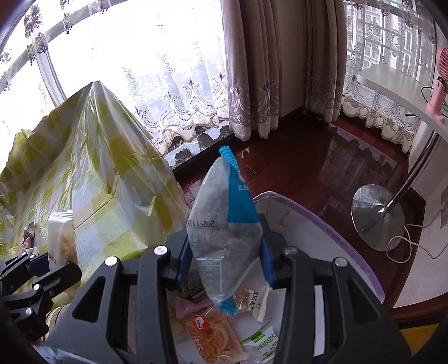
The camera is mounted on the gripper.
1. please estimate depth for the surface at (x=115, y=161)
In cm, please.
The camera is 21.7 centimeters from the surface at (x=115, y=161).
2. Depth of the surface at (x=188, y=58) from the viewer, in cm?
It's 76.2 centimeters away.
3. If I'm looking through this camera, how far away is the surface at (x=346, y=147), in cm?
It's 112.4 centimeters away.
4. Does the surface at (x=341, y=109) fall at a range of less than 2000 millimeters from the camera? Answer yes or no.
yes
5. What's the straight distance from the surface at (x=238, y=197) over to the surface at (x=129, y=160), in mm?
My estimate is 203 millimeters.
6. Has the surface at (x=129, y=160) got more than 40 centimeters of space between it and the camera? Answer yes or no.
no
